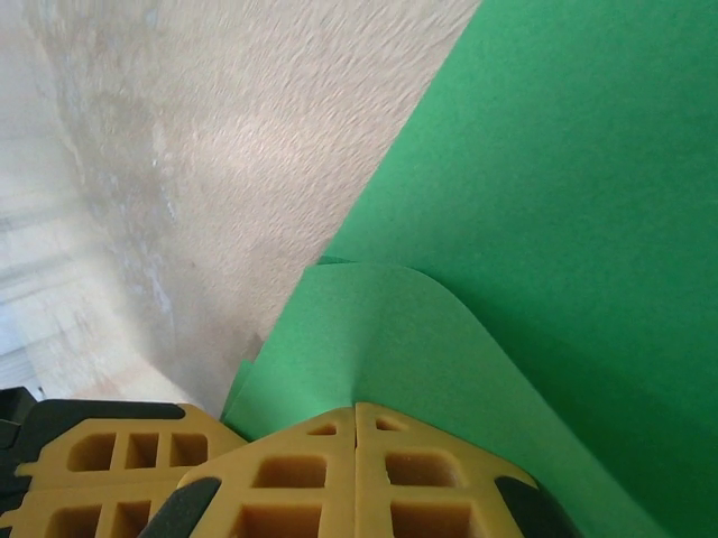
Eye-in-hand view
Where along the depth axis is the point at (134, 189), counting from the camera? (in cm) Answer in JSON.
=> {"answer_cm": 13.8}
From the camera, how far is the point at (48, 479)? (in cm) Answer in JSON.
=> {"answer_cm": 10.5}
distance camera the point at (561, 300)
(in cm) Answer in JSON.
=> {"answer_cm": 5.4}
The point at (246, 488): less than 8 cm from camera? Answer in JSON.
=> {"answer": true}
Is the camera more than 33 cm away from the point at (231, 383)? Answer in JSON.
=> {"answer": false}
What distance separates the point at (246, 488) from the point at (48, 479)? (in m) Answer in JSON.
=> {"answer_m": 0.075}
